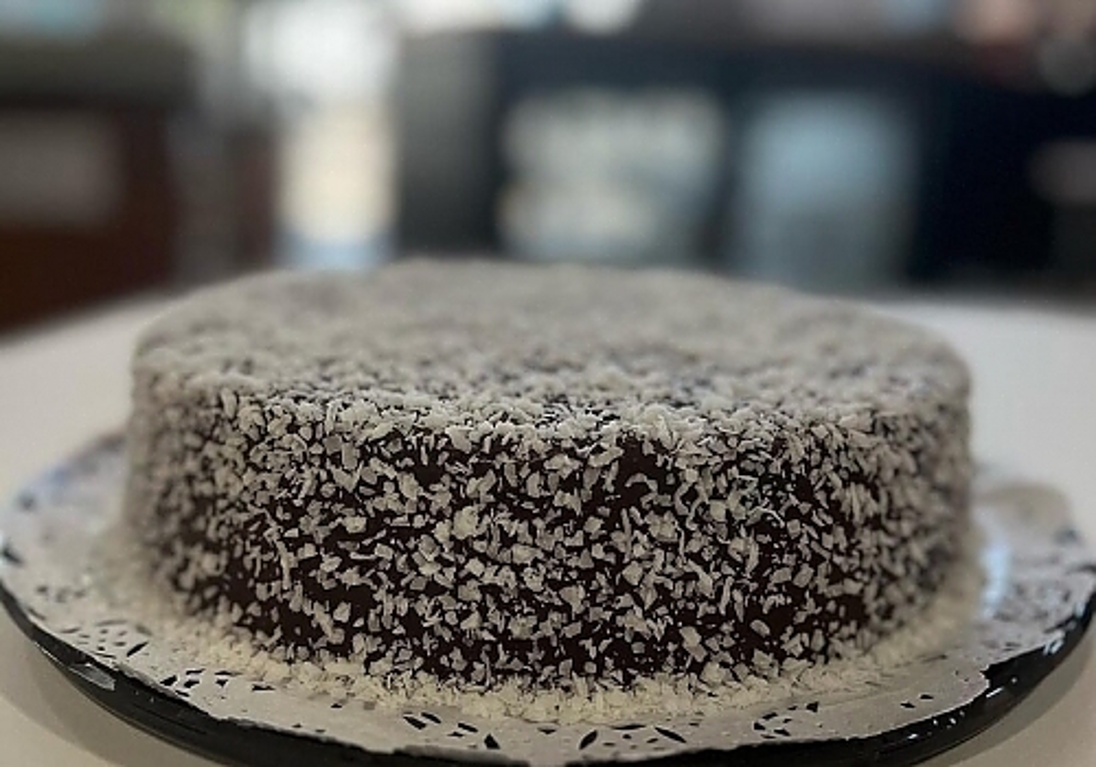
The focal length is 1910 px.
Input: How long is the round cake @ (546,472) in actual size?
Output: 23.0 cm.
Input: From where this photo was taken, how far away is the round cake @ (546,472)?
Output: 50.3 cm.
